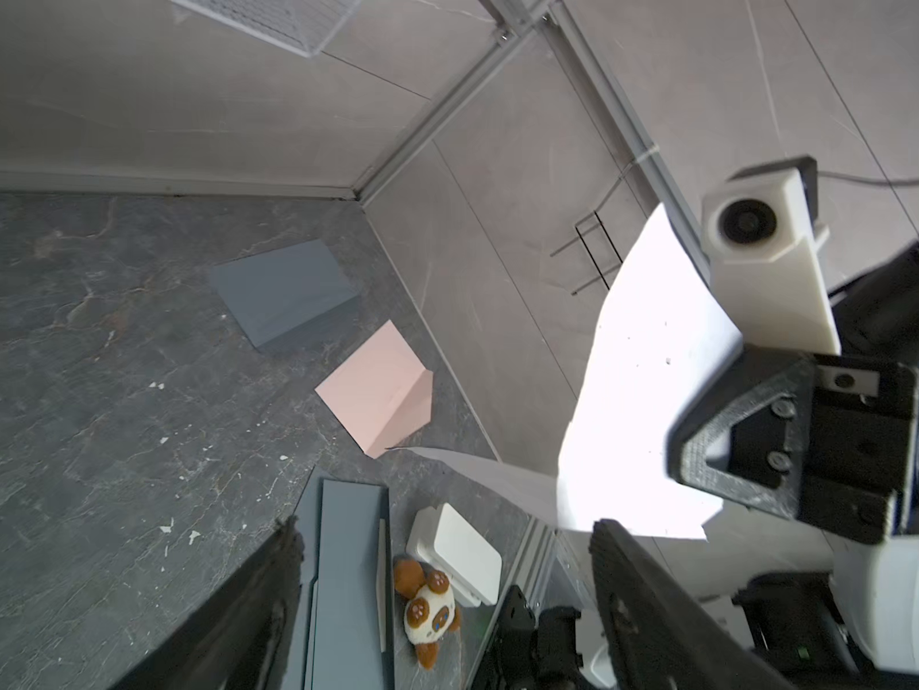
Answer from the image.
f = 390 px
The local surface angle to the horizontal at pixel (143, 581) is 0°.
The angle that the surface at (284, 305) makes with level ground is 2°.
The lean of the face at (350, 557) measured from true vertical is 88°.
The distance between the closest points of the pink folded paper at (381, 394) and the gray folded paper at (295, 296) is 3.9 cm.
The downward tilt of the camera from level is 31°.
